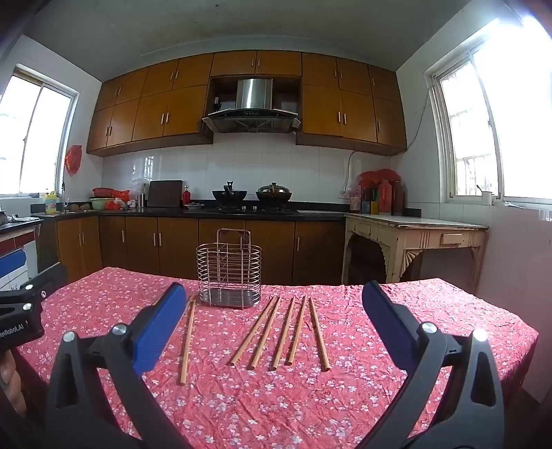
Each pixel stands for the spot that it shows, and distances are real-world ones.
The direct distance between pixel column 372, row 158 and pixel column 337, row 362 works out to 2.3 metres.
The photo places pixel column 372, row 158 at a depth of 2.1 metres.
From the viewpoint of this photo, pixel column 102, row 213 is 1.5 metres away.
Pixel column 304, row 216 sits 1.6 metres from the camera.
